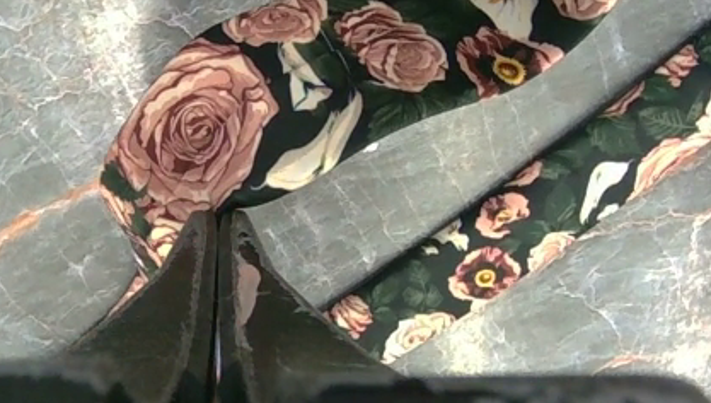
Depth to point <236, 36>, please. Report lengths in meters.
about 0.14 metres

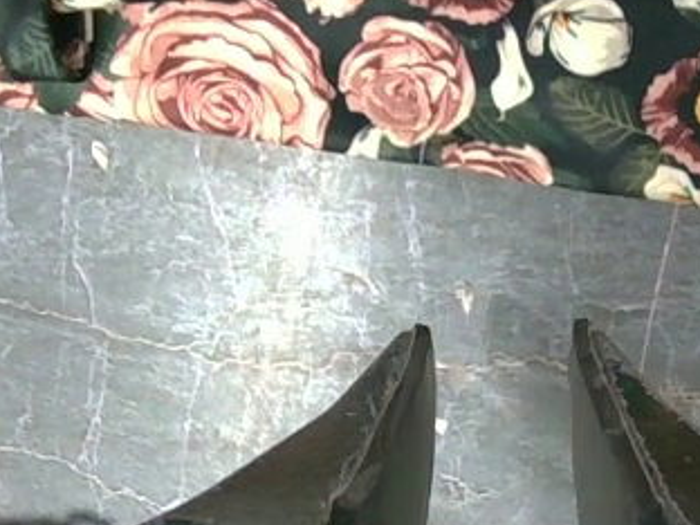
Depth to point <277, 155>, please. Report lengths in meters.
about 0.18 metres

